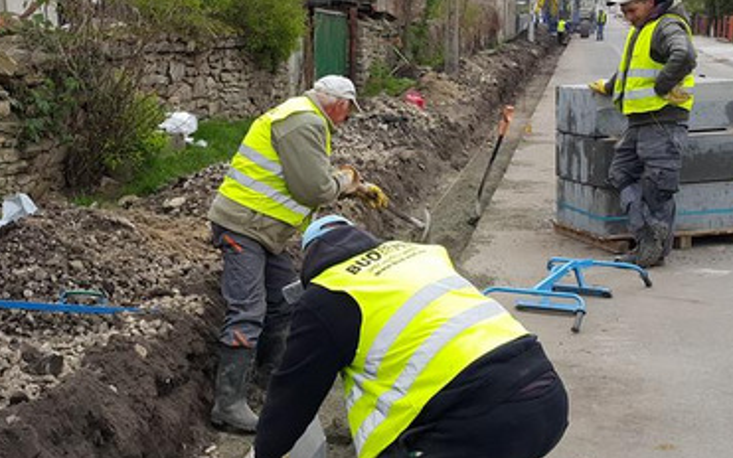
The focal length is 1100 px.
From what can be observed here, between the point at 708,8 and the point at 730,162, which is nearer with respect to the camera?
the point at 730,162

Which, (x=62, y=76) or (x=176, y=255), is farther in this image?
(x=62, y=76)

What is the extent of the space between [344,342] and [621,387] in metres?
2.62

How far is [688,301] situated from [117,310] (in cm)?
402

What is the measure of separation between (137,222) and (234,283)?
2.36 metres

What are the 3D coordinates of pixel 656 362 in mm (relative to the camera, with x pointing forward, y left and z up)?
(6390, -1646, -759)

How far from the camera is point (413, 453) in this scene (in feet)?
12.5

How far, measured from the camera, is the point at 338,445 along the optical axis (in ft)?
18.5

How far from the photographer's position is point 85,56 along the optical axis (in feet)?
30.3

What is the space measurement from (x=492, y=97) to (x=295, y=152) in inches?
777

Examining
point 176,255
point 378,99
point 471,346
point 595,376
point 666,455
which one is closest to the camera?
point 471,346

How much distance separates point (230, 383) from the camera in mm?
5732

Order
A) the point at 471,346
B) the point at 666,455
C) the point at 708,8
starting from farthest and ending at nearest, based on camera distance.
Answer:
the point at 708,8, the point at 666,455, the point at 471,346

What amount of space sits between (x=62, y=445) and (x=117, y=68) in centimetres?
575

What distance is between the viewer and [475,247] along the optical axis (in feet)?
30.9

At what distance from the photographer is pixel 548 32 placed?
202ft

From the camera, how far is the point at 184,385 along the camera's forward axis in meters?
5.81

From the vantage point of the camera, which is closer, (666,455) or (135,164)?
(666,455)

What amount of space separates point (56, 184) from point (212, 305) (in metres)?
3.22

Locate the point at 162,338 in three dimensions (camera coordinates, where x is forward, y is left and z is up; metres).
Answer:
(5.86, 1.09, -0.59)

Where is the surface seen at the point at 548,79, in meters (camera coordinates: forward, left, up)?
(34.62, -5.61, 4.63)

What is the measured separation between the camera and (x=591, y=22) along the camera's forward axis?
69373mm

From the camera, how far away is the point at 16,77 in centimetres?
856
